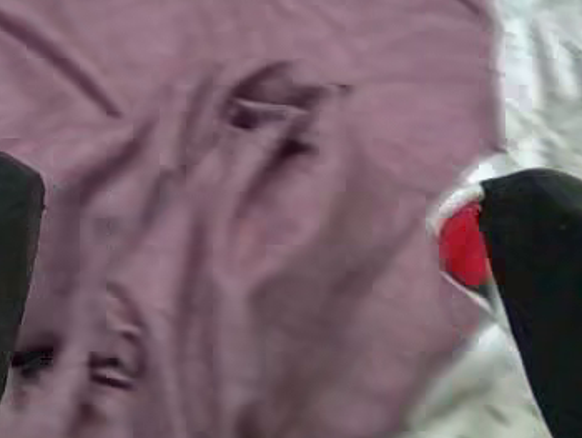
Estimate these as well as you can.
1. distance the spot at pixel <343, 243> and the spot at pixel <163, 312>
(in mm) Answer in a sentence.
It's about 64 mm.
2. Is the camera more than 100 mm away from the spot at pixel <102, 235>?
yes
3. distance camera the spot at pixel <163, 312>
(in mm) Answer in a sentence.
That's 190 mm.
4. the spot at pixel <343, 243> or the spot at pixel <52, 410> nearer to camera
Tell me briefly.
Closer: the spot at pixel <52, 410>
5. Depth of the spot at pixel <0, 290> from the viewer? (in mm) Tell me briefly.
81 mm from the camera.
